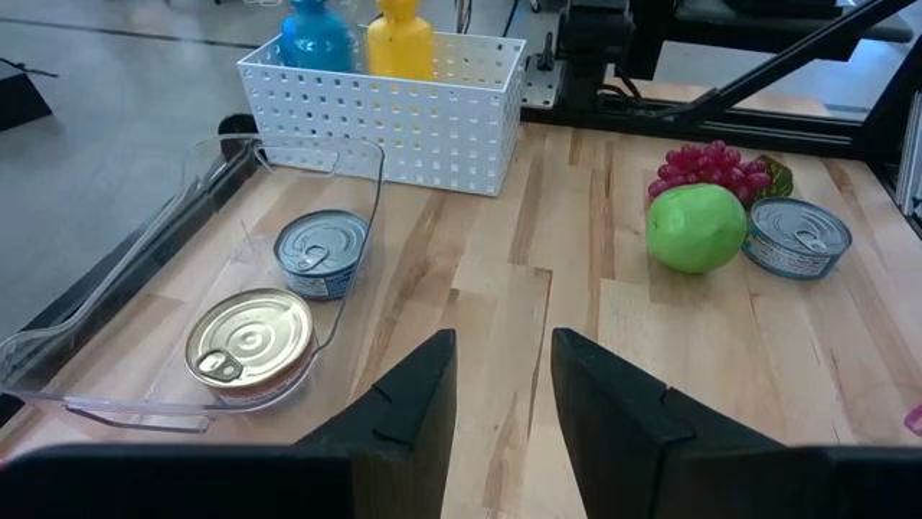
### To bring the green apple to the middle of the view, should the image content be dragged right or left? Answer in JSON.
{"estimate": "left"}

### When the green apple is dragged toward the photo's centre, which side of it trails, right or left? Answer in JSON.
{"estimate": "right"}

